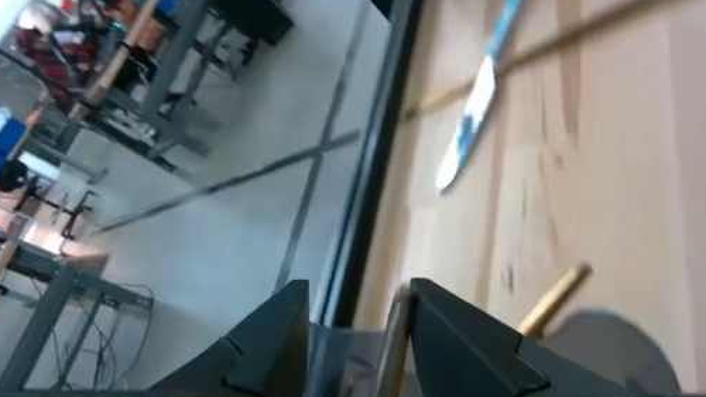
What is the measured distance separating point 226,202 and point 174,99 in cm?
153.8

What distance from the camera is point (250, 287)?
211.2 cm

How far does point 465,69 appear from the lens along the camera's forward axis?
36.4 centimetres

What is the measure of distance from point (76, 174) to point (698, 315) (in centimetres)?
582.5

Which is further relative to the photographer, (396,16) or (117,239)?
(117,239)

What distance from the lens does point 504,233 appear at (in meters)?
0.265

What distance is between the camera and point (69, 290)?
2.498 metres

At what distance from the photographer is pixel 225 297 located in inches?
87.48

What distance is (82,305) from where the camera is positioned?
2.869 meters

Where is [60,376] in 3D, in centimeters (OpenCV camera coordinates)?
(-180.5, 109.4, 263.2)

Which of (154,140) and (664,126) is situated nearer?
(664,126)

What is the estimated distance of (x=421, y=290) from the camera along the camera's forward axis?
0.097 m

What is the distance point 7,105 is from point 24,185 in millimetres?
1440

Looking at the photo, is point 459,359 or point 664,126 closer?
point 459,359

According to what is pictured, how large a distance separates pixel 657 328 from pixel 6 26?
4595mm

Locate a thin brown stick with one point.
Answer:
(390, 375)

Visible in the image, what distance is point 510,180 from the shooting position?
281 mm

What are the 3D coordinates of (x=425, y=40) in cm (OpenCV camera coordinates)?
(6.5, -14.2, 42.4)
